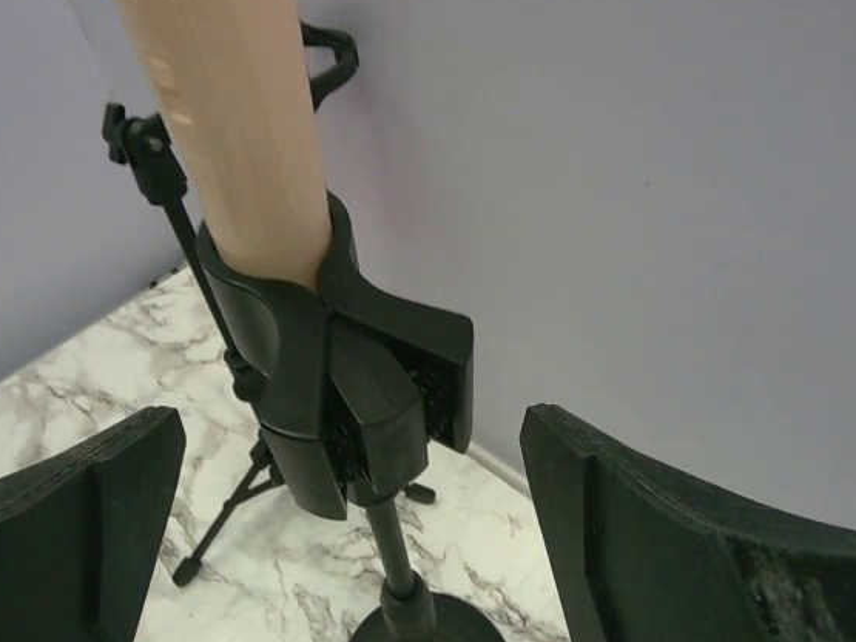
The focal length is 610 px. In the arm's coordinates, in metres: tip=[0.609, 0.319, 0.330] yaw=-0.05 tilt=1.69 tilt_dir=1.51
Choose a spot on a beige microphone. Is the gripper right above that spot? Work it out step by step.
Beige microphone: at (212, 28)
Where the gripper would land: (351, 419)
Error right in the image: about -0.014 m
Error up in the image: about 0.020 m
Image right, in the arm's axes = (cos(yaw), sin(yaw)) = (cos(-0.05), sin(-0.05)) = (0.999, -0.050)
Image up, in the arm's axes = (-sin(yaw), cos(yaw)) = (0.050, 0.999)
Move = error right * image right + error up * image up = -0.014 * (0.999, -0.050) + 0.020 * (0.050, 0.999) = (-0.013, 0.021) m
Target = tip + move = (0.609, 0.319) + (-0.013, 0.021) = (0.596, 0.340) m
Distance to move = sqrt((-0.013)^2 + 0.021^2) = 0.025 m
Lined up (within 0.02 m)? 0.025 >= 0.02, so no
